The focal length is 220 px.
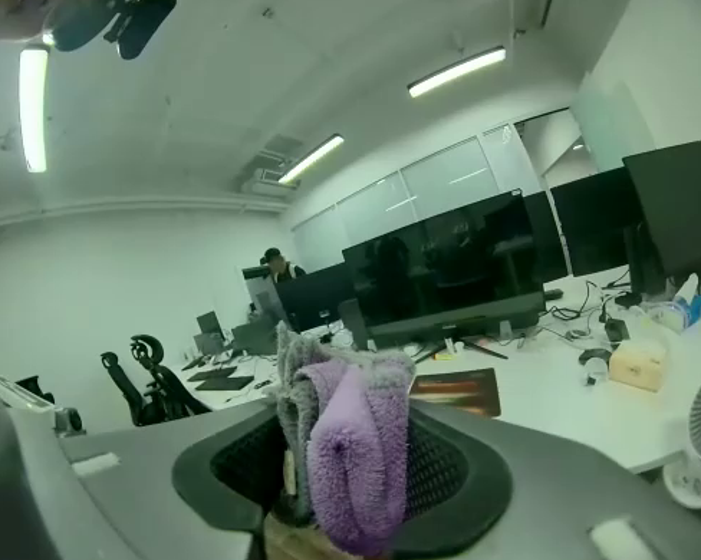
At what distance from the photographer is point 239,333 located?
64.75 inches

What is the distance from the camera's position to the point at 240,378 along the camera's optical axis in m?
1.055

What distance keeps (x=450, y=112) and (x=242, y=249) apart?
12.678 feet

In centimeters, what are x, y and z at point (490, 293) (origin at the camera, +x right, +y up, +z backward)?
(43.4, -4.0, -60.9)

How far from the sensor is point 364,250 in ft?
2.557

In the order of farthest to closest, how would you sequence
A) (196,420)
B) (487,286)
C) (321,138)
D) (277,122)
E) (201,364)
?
(321,138) > (277,122) > (201,364) > (487,286) > (196,420)

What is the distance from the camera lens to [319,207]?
3.860 meters

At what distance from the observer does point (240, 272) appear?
10.952ft

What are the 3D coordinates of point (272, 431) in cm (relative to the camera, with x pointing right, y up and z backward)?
(-3.3, -6.5, -7.8)

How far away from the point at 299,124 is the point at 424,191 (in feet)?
7.056

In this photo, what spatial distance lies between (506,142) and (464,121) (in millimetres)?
634

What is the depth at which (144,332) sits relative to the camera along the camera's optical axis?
200.9cm

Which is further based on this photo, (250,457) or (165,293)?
(165,293)

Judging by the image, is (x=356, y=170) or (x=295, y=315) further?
(x=356, y=170)

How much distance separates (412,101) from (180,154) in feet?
11.194

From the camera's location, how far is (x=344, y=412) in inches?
2.78

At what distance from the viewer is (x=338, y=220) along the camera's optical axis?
12.338 ft

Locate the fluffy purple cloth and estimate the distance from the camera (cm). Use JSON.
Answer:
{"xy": [349, 468], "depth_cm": 6.2}
